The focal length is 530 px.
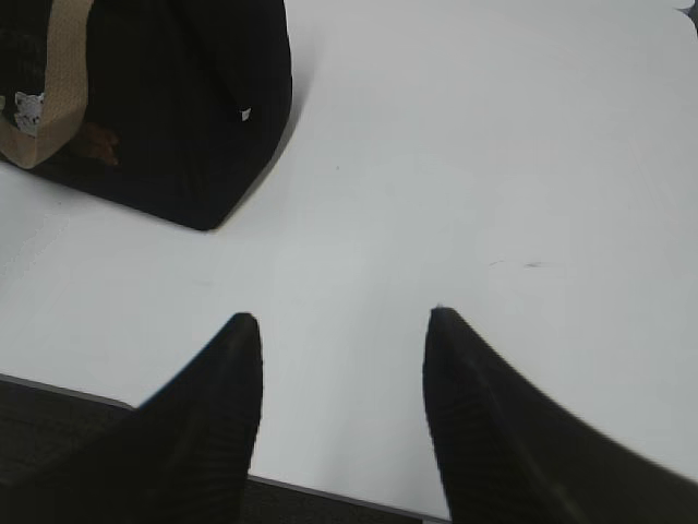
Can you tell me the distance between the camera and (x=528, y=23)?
0.570 m

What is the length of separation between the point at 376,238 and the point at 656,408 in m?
0.215

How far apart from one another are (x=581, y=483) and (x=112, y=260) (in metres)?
0.384

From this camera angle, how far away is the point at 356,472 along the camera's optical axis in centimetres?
31.6

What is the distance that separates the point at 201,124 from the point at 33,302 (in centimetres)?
16.8

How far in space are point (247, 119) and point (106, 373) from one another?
0.643 feet

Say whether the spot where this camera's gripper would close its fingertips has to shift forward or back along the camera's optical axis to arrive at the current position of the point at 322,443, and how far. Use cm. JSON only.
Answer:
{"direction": "forward", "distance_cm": 20.3}

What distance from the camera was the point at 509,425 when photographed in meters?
0.076

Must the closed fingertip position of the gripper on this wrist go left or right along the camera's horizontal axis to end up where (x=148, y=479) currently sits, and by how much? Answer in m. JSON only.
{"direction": "left", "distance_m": 0.022}

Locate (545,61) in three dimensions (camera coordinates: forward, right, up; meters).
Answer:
(0.535, 0.193, 0.179)

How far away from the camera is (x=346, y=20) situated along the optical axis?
56.2 centimetres

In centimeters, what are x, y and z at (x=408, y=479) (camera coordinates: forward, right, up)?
(31.4, 3.3, -13.9)

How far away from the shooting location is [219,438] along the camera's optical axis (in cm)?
8.4

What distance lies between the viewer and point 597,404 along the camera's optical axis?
343 mm

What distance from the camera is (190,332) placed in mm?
361

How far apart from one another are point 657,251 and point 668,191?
6.6 cm

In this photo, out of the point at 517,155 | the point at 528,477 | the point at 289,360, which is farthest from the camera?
the point at 517,155

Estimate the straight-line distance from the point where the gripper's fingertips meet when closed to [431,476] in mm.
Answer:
229

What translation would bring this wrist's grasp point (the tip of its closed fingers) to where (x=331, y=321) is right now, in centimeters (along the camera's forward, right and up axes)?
(24.8, -1.3, -2.9)

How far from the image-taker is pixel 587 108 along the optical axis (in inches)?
19.62

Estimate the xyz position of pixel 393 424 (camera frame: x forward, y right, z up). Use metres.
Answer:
(0.332, 0.026, -0.112)

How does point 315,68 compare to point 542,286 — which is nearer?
point 542,286

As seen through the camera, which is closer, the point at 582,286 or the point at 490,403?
the point at 490,403

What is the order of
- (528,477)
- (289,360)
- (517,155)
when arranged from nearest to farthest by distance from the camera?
1. (528,477)
2. (289,360)
3. (517,155)

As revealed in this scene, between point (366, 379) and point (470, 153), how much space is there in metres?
0.222

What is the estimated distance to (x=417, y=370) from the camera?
1.151 feet
